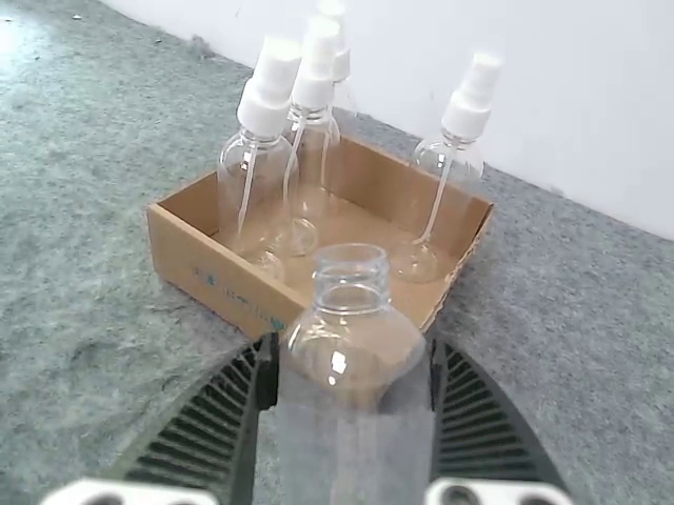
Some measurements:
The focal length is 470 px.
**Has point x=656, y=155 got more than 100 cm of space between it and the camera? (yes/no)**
no

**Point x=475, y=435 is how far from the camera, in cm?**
About 9.6 cm.

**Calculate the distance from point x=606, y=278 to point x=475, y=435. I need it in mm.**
The distance is about 304 mm.

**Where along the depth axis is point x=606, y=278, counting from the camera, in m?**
The depth is 0.351 m.

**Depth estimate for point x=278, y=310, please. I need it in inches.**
It's 9.3 in away.

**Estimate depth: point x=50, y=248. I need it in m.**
Estimated at 0.287 m.

